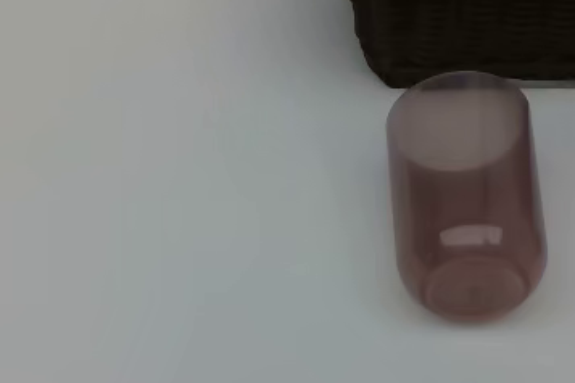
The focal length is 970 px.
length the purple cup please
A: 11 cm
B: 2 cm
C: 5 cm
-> A
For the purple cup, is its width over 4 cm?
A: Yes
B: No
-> A
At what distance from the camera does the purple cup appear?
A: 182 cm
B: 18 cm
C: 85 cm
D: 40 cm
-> D
